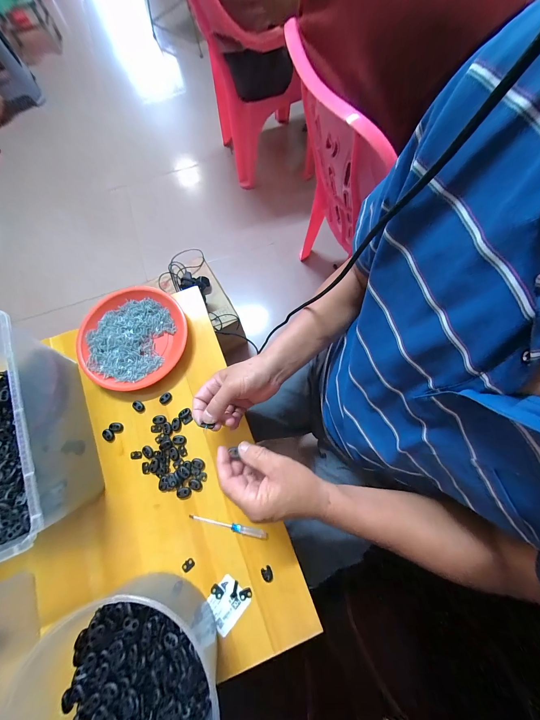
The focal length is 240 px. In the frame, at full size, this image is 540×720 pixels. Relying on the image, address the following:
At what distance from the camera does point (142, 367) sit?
1.433ft

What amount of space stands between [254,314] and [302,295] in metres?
0.261

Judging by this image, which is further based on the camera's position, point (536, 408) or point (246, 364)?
point (246, 364)

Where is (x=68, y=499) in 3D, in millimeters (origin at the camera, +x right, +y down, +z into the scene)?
(-295, 204, 351)

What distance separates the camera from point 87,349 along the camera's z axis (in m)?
0.439

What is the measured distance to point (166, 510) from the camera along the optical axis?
0.384 meters

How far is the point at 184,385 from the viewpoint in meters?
0.434

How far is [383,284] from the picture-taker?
0.236 metres

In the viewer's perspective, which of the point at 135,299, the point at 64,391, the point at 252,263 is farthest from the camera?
the point at 252,263

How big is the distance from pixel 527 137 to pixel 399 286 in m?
0.108

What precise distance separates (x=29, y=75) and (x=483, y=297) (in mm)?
2909

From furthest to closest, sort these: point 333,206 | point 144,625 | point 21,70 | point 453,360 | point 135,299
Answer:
1. point 21,70
2. point 333,206
3. point 135,299
4. point 144,625
5. point 453,360

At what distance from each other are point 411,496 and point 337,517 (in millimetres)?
126

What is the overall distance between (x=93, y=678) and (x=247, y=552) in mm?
235

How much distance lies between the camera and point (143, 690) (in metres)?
0.309

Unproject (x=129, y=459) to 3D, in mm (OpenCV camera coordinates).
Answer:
(-238, 168, 406)

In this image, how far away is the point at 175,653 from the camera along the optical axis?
315mm

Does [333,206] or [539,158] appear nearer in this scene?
[539,158]

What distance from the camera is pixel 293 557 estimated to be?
36.7cm

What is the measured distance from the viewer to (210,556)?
36.8 centimetres

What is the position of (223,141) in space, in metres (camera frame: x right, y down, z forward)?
(-0.257, -1.196, 1.315)

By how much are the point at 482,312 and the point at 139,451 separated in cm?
48.1

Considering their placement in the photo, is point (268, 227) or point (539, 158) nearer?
point (539, 158)
